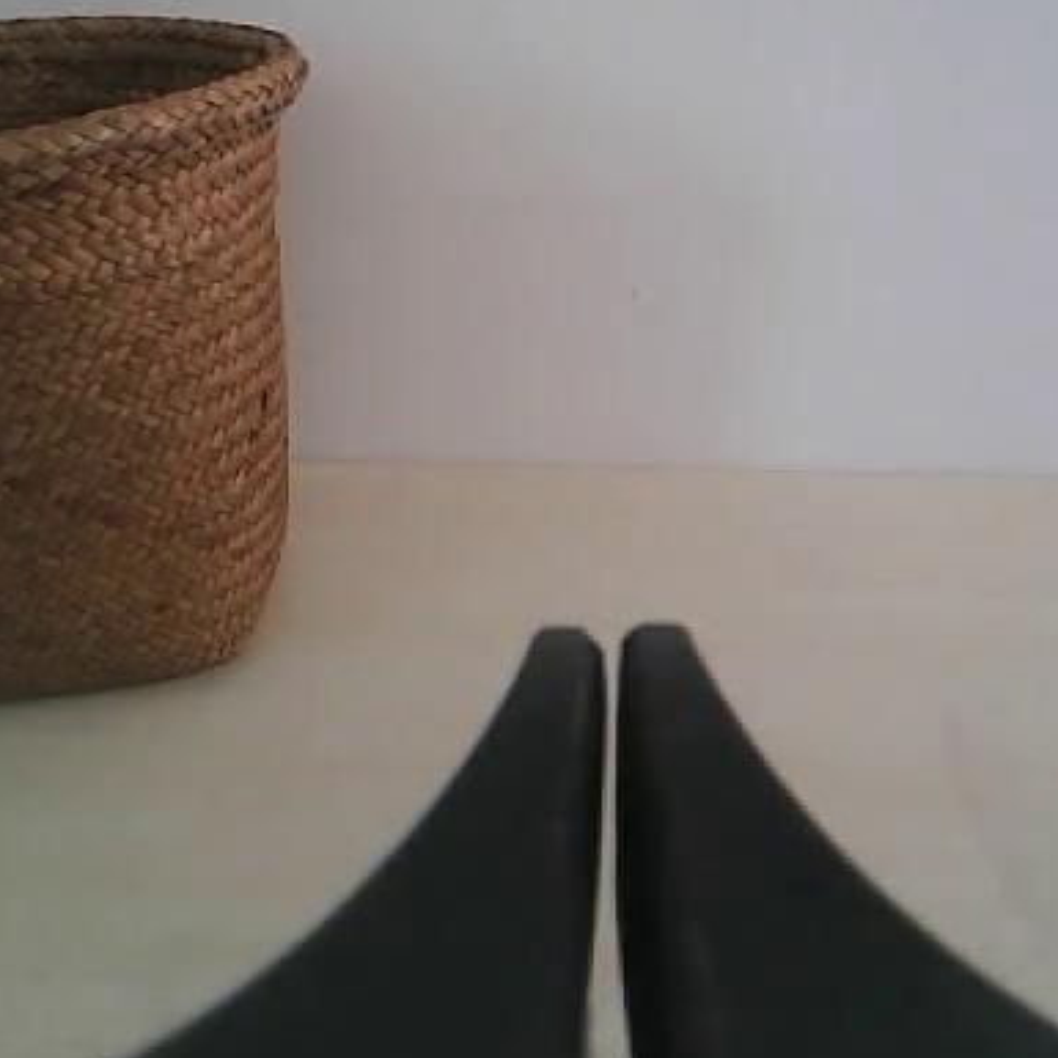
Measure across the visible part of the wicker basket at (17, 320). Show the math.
Physical size: about 30.1 cm
Edges: (28, 20), (28, 693)
Size in pixels = 693 - 20 = 673 px
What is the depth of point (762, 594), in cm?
61.3
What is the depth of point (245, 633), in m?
0.557
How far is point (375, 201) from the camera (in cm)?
66.6
